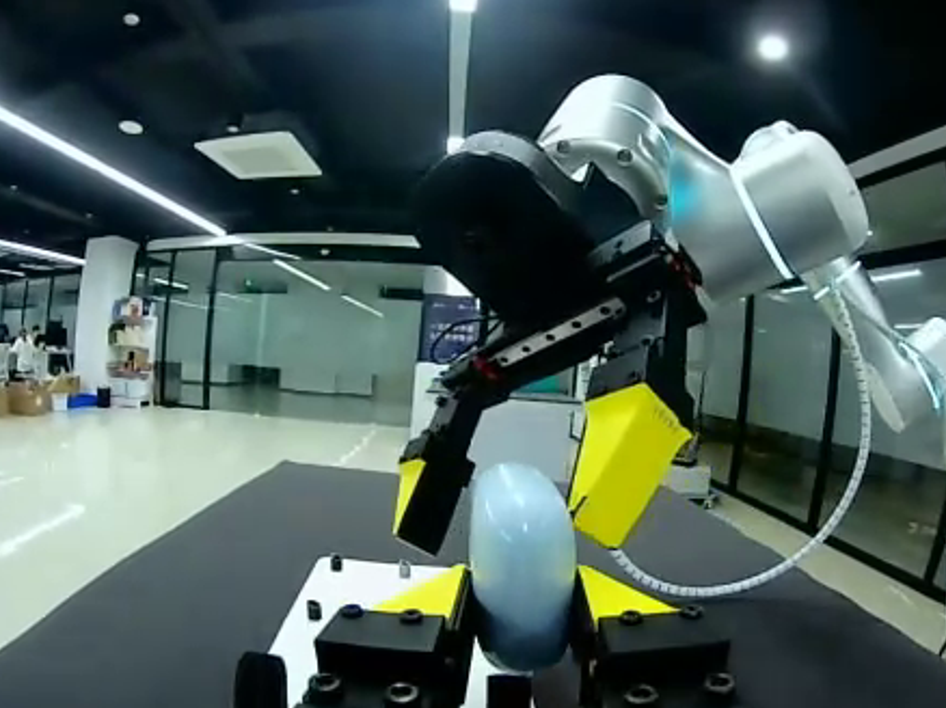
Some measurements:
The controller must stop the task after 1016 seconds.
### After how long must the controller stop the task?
The controller must stop the task after 1016 seconds.

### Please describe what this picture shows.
A silver robotic arm with a black and yellow gripper reaches over a dark-topped table toward a glossy, rounded object held by another gripper, in a large office-like room with glass partitions.

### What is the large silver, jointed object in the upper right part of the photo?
It is a robotic arm.

### how wide the object at pixel [525, 549] is?
2.6 centimeters

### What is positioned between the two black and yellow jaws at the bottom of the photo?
A pale blue, rounded object

